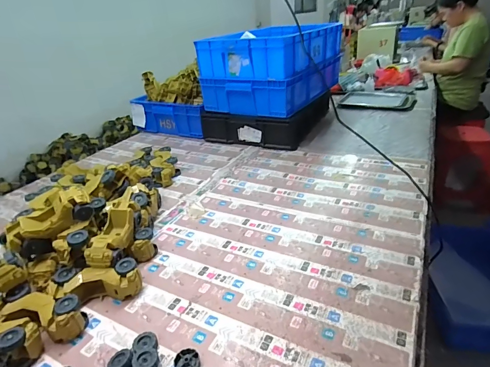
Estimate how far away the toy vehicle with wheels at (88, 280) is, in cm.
61.6
